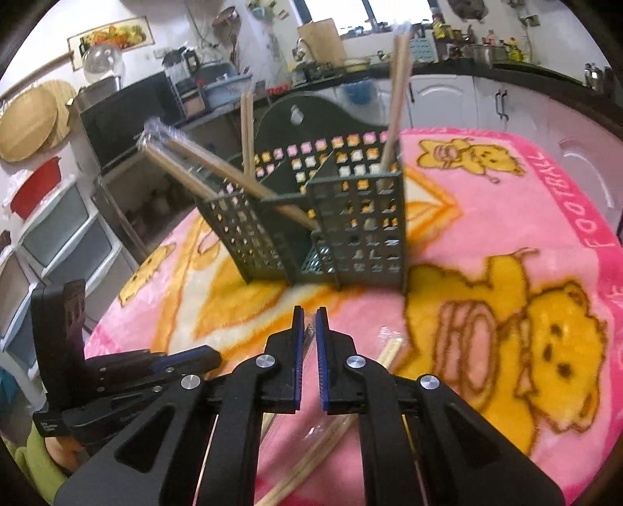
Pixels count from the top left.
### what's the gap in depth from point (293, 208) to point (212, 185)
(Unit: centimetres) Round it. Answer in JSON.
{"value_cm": 3}

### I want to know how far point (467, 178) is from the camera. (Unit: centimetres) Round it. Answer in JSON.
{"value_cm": 29}

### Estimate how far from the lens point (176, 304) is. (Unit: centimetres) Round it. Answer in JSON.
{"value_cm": 27}

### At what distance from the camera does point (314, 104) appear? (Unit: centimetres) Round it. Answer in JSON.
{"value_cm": 18}

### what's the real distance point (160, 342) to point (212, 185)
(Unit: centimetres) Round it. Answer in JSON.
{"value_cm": 19}

